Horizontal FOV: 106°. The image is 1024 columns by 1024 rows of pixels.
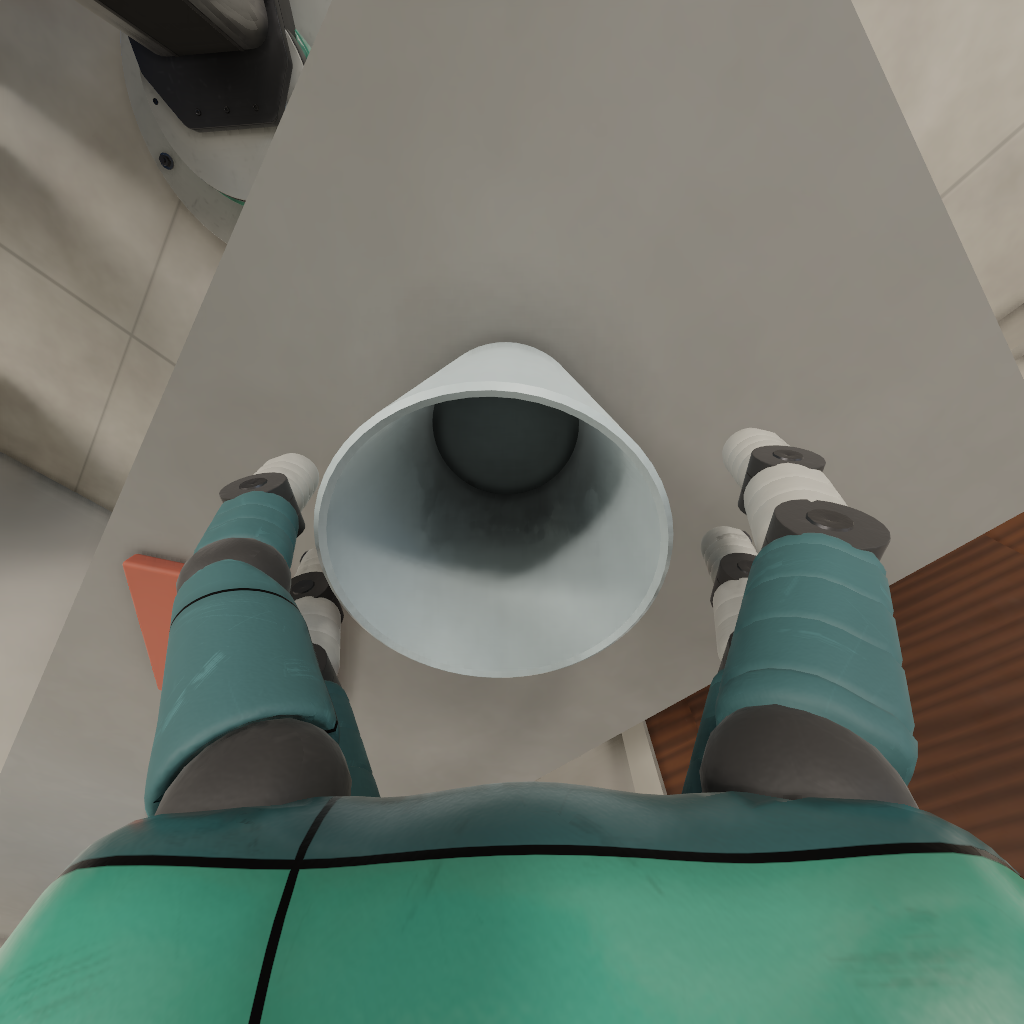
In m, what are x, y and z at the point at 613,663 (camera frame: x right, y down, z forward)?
(0.078, 0.116, 0.294)

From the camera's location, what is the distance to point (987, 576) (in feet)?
2.21

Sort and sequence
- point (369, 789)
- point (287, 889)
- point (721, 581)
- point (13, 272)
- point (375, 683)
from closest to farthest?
1. point (287, 889)
2. point (369, 789)
3. point (721, 581)
4. point (375, 683)
5. point (13, 272)

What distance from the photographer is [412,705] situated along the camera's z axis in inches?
12.73

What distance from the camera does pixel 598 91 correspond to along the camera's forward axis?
141 mm

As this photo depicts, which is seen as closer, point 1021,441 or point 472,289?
point 472,289

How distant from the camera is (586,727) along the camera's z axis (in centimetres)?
33.6

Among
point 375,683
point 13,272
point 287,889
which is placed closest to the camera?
point 287,889

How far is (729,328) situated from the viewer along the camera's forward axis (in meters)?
0.18

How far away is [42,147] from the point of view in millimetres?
786

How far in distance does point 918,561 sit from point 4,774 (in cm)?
81.7

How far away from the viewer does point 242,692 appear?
4.6 cm

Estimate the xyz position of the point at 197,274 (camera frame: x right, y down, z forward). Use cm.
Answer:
(-73.0, -55.2, 89.3)

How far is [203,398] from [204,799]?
224mm

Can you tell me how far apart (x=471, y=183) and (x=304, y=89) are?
0.07 m

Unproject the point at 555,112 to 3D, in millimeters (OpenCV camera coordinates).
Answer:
(16, -149, 144)

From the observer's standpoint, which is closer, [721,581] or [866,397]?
[721,581]

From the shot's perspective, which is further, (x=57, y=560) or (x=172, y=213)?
(x=57, y=560)

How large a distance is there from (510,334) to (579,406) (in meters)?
0.12

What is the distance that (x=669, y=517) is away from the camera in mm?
91

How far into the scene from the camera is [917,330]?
17.8 cm

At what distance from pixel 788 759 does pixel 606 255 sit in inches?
7.34

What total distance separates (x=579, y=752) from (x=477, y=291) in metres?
0.38
